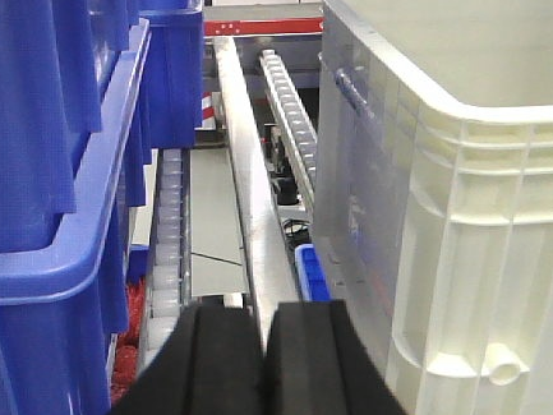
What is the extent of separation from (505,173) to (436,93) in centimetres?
4.4

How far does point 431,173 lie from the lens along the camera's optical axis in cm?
28.5

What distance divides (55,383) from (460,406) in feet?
0.648

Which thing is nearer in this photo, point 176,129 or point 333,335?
point 333,335

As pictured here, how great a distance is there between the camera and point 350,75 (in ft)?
1.322

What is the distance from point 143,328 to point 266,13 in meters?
1.024

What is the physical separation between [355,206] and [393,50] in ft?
0.421

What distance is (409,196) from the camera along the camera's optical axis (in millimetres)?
301

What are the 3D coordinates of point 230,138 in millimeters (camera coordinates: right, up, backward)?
(-54, 80, -729)

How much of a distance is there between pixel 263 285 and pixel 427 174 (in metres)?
0.224

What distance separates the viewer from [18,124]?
0.236 metres

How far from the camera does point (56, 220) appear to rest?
0.279 meters

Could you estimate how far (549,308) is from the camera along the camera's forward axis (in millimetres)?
311

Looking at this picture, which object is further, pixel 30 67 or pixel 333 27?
pixel 333 27

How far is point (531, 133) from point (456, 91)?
303mm

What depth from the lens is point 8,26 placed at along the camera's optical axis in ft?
0.729

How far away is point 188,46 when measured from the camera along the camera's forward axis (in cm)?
75.2

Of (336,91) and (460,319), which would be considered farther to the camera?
(336,91)

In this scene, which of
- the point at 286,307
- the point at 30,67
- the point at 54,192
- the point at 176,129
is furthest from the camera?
the point at 176,129

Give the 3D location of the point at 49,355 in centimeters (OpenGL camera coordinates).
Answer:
(-10.1, -6.6, -28.4)

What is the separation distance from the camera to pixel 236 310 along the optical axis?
0.370 feet

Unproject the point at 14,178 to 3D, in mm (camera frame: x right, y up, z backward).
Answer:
(-102, 11, -245)

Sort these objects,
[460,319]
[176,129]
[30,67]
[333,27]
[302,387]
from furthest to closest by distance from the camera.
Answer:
[176,129], [333,27], [460,319], [30,67], [302,387]
